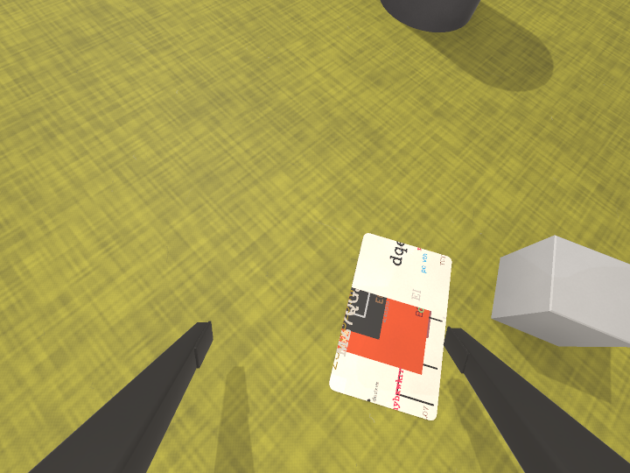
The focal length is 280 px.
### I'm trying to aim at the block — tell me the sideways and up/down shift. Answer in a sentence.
To line the gripper up with the block, it should move 10.3 centimetres right and 1.4 centimetres up.

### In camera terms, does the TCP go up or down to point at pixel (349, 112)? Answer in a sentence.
For the jaws to point directly at pixel (349, 112), the camera frame direction is up.

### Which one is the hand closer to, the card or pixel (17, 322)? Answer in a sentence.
If you compare the card and pixel (17, 322), the one nearest the gripper jaws is the card.

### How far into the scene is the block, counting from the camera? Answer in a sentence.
Along the camera's viewing axis, the block is 12.2 centimetres out.

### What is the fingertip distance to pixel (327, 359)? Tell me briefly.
Distance from the fingertips to pixel (327, 359): 2.9 centimetres.

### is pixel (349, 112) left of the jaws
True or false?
false

